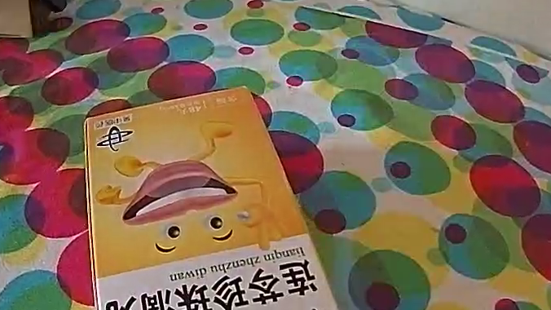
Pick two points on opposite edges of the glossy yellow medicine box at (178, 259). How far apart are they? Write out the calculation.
Real size ≈ 4.9 cm
Opposite edges: (94, 276), (309, 233)
Size in pixels = √((309 − 94)² + (276 − 233)²) = 219 px
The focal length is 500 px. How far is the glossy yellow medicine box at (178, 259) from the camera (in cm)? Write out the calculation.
Distance = focal length × real size ÷ size in pixels = 500 × 4.9 ÷ 219 = 11.2 cm
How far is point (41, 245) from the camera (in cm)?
15.4
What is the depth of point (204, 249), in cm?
11.2
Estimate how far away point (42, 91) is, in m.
0.202
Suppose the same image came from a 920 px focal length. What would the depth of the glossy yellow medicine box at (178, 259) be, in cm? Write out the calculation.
Distance = focal length × real size ÷ size in pixels = 920 × 4.9 ÷ 219 = 20.6 cm
